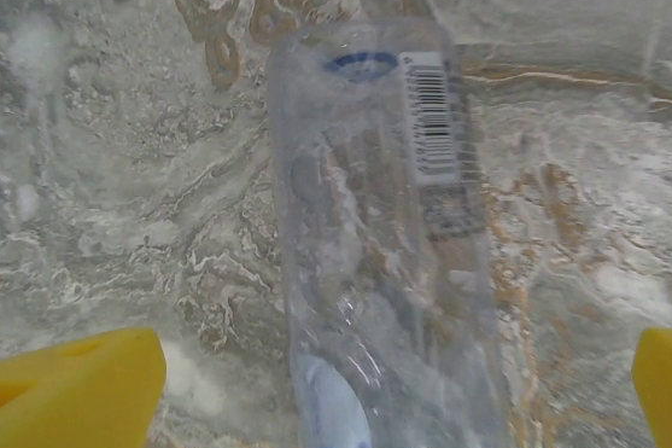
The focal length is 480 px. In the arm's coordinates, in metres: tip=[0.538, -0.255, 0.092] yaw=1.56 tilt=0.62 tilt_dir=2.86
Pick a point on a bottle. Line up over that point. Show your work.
Bottle: pixel (393, 350)
Going straight down, the gripper lands at: (361, 312)
Error right in the image ≈ 0.011 m
Error up in the image ≈ -0.012 m
Image right, in the arm's axes = (cos(yaw), sin(yaw)) = (cos(1.56), sin(1.56)) = (0.011, 1.000)
Image up, in the arm's axes = (-sin(yaw), cos(yaw)) = (-1.000, 0.011)
Move = error right × image right + error up × image up = 0.011 × (0.011, 1.000) + (-0.012) × (-1.000, 0.011) = (0.012, 0.011) m
Goal = tip + move = (0.538, -0.255) + (0.012, 0.011) = (0.550, -0.244) m
Length of the move = √(0.012² + 0.011²) = 0.016 m
Already lined up (within 0.02 m)? 0.016 < 0.02, so yes
